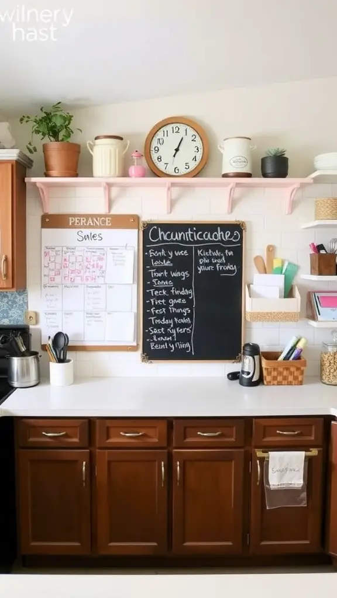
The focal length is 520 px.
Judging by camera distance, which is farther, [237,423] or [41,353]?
[41,353]

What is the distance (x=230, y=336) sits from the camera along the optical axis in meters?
2.94

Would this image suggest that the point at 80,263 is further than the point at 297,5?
Yes

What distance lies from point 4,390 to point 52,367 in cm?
28

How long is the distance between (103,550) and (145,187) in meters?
1.85

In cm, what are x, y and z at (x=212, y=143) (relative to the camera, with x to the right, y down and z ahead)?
(24, -86, 287)

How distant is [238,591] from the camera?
1.04 metres

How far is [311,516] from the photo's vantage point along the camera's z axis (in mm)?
2457

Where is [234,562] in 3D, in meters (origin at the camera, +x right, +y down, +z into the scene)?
(0.32, 1.29, 2.55)

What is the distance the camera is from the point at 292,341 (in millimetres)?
2844

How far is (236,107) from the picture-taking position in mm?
2861

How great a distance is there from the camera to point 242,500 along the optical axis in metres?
2.44

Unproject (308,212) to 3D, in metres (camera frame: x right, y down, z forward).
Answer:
(0.78, -0.49, 2.92)

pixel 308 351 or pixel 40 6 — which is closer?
pixel 40 6

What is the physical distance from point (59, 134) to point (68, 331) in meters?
1.07

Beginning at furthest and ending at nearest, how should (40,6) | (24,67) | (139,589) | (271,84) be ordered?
(271,84), (24,67), (40,6), (139,589)

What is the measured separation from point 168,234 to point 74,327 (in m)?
0.75

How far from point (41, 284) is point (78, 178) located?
2.10 ft

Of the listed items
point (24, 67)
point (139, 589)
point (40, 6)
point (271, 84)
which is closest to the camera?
point (139, 589)

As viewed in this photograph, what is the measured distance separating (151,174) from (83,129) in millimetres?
447

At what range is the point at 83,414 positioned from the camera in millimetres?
2377

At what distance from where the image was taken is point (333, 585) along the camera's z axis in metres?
1.05

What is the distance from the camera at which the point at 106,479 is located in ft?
7.91
